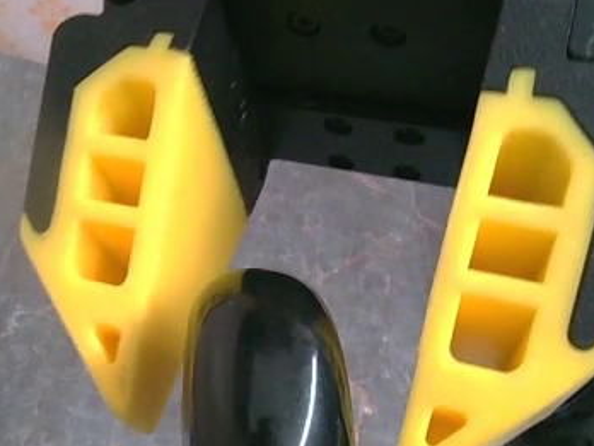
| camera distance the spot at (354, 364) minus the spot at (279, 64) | 348 mm. |
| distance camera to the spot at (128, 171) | 114 mm. |
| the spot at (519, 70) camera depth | 100 mm. |
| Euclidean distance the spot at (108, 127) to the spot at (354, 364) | 401 mm. |
